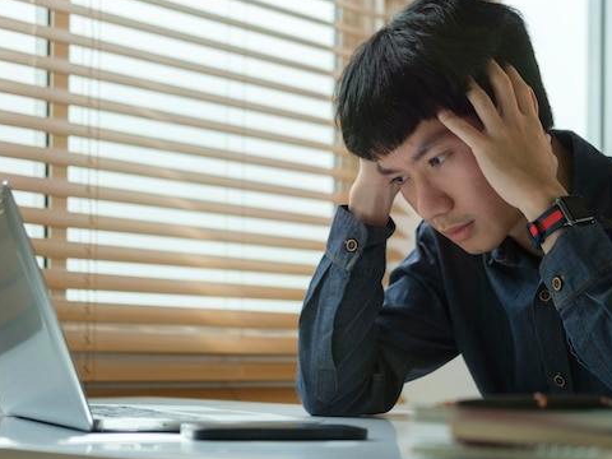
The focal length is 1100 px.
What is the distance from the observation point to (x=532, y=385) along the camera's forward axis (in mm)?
1489

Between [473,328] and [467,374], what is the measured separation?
95cm

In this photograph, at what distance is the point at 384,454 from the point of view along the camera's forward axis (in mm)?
755

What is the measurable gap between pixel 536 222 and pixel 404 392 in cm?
123

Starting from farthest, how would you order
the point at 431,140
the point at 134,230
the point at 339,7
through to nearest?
the point at 339,7
the point at 134,230
the point at 431,140

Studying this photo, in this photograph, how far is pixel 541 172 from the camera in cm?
127

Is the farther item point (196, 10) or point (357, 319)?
point (196, 10)

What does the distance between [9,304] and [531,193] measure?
58 centimetres

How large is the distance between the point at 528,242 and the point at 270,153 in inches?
32.7

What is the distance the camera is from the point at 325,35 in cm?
234

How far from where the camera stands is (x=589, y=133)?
3.24m

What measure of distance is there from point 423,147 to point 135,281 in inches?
27.3

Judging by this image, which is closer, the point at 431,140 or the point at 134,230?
the point at 431,140

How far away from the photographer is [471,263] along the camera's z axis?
1.55 meters

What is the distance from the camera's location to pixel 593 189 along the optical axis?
1.35m

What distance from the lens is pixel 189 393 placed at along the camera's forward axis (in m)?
1.94

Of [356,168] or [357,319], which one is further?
[356,168]

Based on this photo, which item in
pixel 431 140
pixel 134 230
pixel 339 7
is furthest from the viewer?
pixel 339 7

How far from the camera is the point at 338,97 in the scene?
143cm

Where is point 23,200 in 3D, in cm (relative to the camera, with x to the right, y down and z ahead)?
(-46, -5, 179)

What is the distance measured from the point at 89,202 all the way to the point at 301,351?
0.51 meters

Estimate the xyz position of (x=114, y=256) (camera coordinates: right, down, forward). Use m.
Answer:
(-0.31, 0.04, 1.80)

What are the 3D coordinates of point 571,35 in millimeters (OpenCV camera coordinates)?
(770, -563, 3167)
